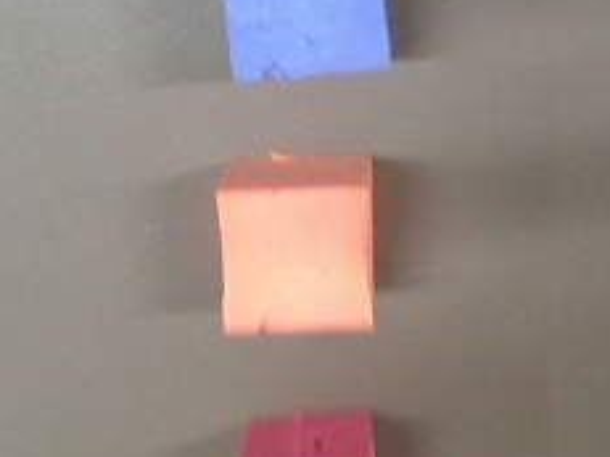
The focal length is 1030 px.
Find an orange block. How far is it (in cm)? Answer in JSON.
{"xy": [294, 212], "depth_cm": 41.7}
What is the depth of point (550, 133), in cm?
47.0
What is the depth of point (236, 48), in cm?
39.1
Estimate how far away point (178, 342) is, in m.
0.483
